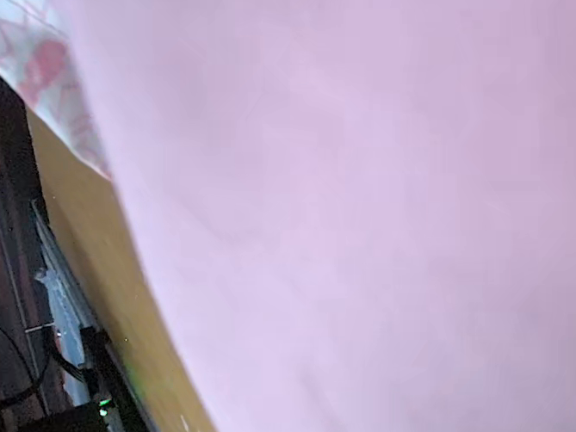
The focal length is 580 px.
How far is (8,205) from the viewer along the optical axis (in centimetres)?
68.1

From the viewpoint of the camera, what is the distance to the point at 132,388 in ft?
1.434

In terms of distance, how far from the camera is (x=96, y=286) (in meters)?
0.475

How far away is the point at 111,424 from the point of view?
43.2 cm

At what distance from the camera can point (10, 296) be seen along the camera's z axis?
71.7 centimetres
